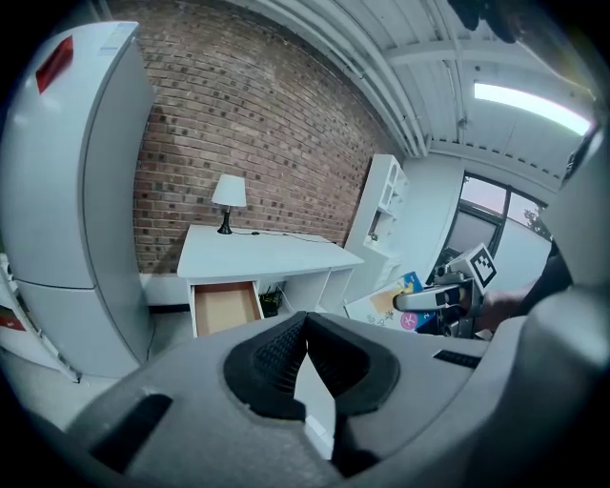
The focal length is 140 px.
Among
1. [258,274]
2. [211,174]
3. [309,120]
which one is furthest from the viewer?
[309,120]

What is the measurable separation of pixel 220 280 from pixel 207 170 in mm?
739

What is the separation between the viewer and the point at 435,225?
6.567 ft

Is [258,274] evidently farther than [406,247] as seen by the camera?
No

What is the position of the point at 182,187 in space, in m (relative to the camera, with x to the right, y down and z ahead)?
(-0.794, -0.347, 0.733)

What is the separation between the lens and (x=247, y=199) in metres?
1.040

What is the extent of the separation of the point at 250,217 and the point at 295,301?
2.837 feet

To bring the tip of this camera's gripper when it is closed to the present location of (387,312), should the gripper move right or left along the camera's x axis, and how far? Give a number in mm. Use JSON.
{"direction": "right", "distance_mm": 117}

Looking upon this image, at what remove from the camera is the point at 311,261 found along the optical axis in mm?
877

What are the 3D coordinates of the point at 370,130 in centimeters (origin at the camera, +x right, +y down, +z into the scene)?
(85.8, -146.9, 153.2)

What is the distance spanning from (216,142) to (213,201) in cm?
41.6

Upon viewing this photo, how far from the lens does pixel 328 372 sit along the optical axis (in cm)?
7.1

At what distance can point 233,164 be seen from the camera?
88.0 centimetres

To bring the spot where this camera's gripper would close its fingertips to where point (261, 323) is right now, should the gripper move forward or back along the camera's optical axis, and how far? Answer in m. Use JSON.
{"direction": "back", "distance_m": 0.030}

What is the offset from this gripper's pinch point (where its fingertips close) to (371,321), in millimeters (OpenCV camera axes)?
(90, 67, 77)

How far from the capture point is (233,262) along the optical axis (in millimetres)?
606

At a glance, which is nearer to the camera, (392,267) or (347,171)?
(347,171)

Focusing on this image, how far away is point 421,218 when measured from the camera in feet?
7.063

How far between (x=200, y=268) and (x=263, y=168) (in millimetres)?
859

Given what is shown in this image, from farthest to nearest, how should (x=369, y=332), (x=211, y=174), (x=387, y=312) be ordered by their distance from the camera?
1. (x=211, y=174)
2. (x=387, y=312)
3. (x=369, y=332)

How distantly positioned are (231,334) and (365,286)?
1853mm

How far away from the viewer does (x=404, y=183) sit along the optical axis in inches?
78.82

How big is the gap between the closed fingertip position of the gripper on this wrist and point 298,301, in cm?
127.0

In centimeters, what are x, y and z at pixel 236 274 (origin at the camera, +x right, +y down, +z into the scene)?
(-27.4, 13.3, 53.8)

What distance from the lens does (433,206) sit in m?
2.022

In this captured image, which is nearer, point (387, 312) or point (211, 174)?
point (387, 312)

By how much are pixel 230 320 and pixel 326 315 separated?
71.4cm
